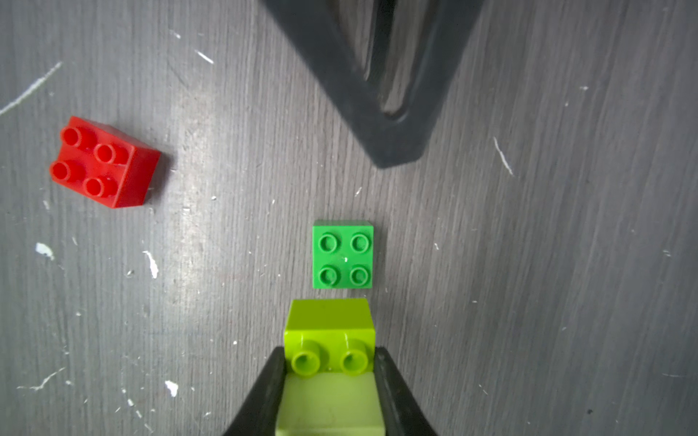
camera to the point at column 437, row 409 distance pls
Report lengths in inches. roughly 6.4 inches
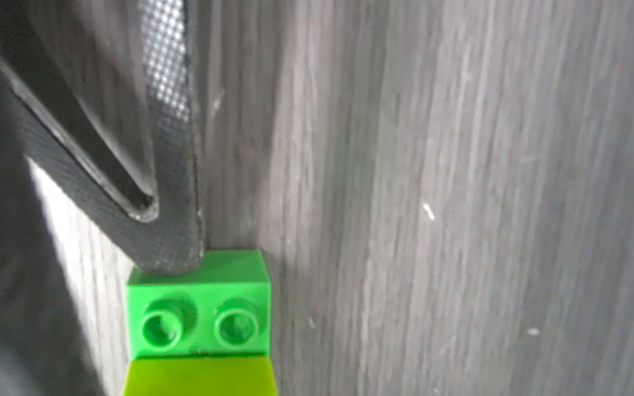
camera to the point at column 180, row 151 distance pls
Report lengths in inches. roughly 3.3 inches
